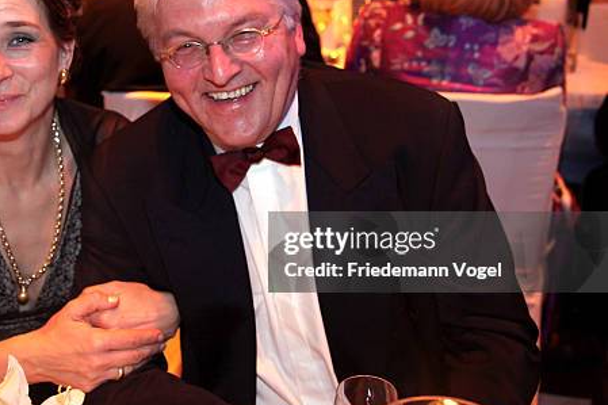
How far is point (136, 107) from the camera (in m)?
2.72
